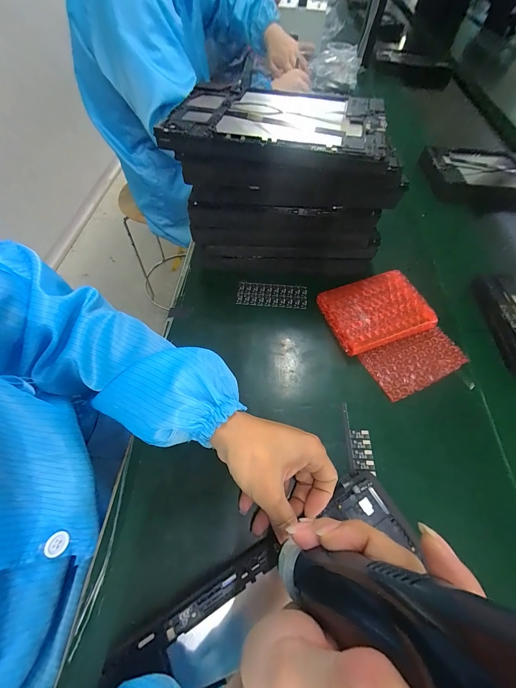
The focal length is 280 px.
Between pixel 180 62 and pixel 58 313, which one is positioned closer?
pixel 58 313

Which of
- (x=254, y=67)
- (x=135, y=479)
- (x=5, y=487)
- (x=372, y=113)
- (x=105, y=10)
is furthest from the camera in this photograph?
(x=254, y=67)

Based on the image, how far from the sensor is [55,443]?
0.758 feet

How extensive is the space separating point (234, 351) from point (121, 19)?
60.7 cm

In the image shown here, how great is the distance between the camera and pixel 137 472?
0.275 meters

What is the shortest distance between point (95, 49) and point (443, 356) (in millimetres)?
801

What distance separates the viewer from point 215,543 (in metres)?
0.249

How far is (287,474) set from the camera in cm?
22.8

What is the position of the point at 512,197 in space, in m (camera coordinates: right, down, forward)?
(0.504, -0.290, 0.546)

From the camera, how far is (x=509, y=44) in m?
1.217

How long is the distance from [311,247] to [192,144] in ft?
0.614

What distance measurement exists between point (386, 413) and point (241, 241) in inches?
11.13

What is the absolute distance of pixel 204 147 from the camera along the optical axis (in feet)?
0.929

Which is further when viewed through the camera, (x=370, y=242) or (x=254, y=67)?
(x=254, y=67)

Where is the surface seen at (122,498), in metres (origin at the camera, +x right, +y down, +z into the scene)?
(-0.131, 0.150, 0.267)

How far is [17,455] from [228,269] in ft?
1.013

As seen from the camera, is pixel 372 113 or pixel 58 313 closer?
pixel 58 313

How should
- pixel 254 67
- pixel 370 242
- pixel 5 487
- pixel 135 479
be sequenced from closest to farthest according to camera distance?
pixel 5 487 → pixel 135 479 → pixel 370 242 → pixel 254 67

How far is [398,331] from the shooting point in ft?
1.103

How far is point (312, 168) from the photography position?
284 millimetres

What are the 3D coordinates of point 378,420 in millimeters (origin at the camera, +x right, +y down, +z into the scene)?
(132, 84, 302)

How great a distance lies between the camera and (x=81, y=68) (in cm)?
58.4

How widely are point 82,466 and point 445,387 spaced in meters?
0.389
